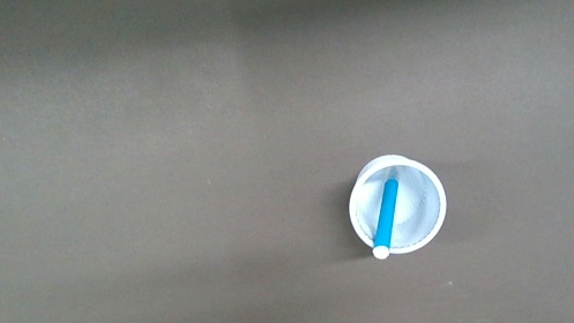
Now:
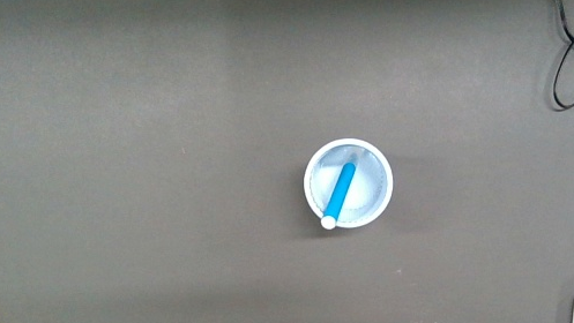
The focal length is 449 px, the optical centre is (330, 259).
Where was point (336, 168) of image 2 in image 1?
[377, 185]
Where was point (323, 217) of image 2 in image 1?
[375, 247]
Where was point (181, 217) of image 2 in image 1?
[215, 251]
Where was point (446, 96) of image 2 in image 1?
[487, 93]
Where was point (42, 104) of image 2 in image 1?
[54, 149]
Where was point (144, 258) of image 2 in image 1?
[181, 297]
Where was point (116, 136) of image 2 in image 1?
[136, 174]
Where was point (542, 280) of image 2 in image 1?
out of view
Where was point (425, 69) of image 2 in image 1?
[463, 66]
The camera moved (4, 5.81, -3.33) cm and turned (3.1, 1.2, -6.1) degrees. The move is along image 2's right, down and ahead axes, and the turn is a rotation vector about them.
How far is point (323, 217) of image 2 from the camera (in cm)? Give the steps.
Match in image 1: (375, 247)
Lens distortion: small
Corrected for the turn = (375, 247) rotated by (-3.1, -1.2, 6.1) degrees = (365, 276)
Disparity in y = 276 - 217 = 59 px
Pixels from centre = 276 - 259 = 17 px
Depth = (focal length · move down - pixels from centre · move ahead) / disparity = (449 · 5.81 - 17 · (-3.33)) / 59 = (2608.69 - (-56.61)) / 59 = 2665.3 / 59 = 45.2 cm
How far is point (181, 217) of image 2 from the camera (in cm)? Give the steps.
Match in image 1: (215, 251)
Lens distortion: small
Corrected for the turn = (215, 251) rotated by (-3.1, -1.2, 6.1) degrees = (205, 263)
Disparity in y = 263 - 217 = 46 px
Pixels from centre = 263 - 259 = 4 px
Depth = (focal length · move down - pixels from centre · move ahead) / disparity = (449 · 5.81 - 4 · (-3.33)) / 46 = (2608.69 - (-13.32)) / 46 = 2622.01 / 46 = 57.0 cm
